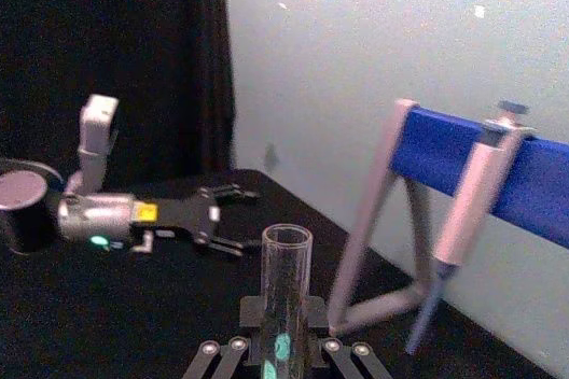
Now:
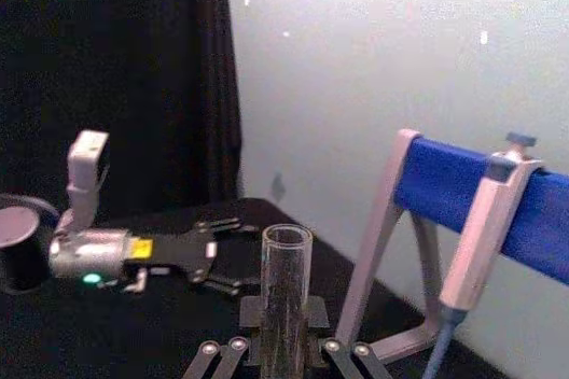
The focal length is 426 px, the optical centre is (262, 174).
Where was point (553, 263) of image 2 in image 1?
[538, 221]
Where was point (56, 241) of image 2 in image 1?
[64, 204]
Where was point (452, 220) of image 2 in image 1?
[445, 184]
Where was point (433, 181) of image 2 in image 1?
[429, 147]
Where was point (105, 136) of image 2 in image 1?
[115, 101]
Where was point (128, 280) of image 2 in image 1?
[135, 242]
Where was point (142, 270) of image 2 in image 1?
[148, 233]
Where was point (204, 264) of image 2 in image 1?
[208, 227]
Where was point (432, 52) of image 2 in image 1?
[430, 24]
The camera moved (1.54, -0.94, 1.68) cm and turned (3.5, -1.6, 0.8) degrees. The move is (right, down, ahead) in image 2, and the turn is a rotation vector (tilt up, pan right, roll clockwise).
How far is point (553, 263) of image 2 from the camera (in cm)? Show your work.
Match in image 1: (538, 221)
Lens distortion: small
With the camera's turn undone = (538, 221) rotated by (-3.5, 1.6, -0.8) degrees = (558, 245)
Shift in y = 245 - 263 = -18 px
Pixels from centre = 245 - 174 = 71 px
Depth = (focal length · move down - pixels from centre · move ahead) / shift = (426 · (-0.94) - 71 · 1.68) / (-18) = (-400.44 - 119.28) / (-18) = -519.72 / (-18) = 28.9 cm
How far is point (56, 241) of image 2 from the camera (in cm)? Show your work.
Match in image 1: (64, 204)
Lens distortion: small
With the camera's turn undone = (64, 204) rotated by (-3.5, 1.6, -0.8) degrees = (78, 232)
Shift in x = 78 - 56 = 22 px
Pixels from centre = 78 - 262 = -184 px
Depth = (focal length · move right - pixels from centre · move ahead) / shift = (426 · 1.54 - (-184) · 1.68) / 22 = (656.04 - (-309.12)) / 22 = 965.16 / 22 = 43.9 cm
